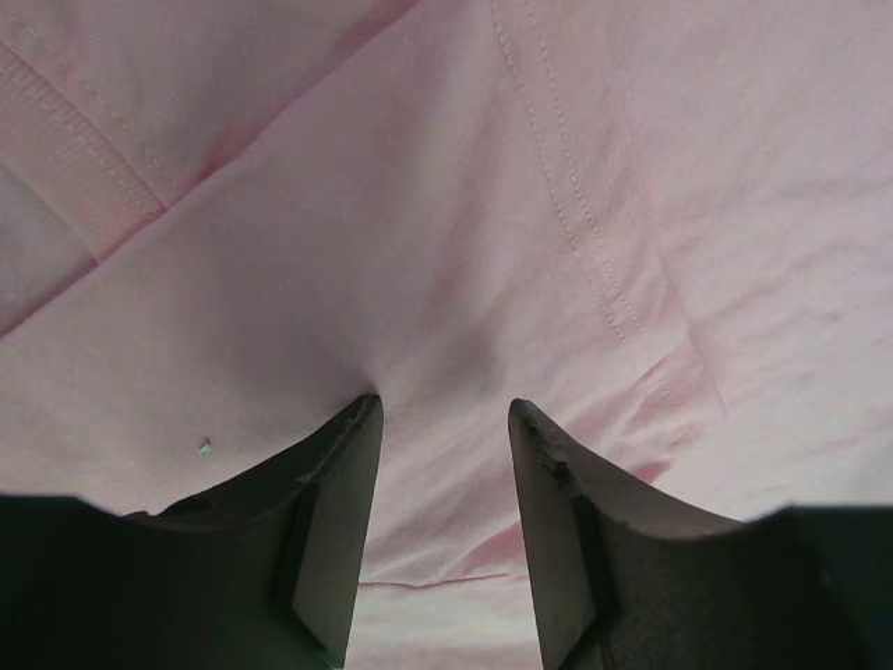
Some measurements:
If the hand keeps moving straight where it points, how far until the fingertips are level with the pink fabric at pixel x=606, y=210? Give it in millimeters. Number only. 40
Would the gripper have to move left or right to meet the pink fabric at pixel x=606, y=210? right
